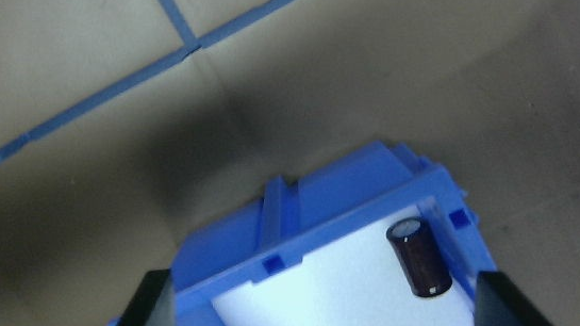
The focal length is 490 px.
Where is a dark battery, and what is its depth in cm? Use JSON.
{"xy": [411, 234], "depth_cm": 34.5}
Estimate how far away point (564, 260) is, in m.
0.393
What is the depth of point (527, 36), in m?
0.362
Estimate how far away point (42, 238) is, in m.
0.406
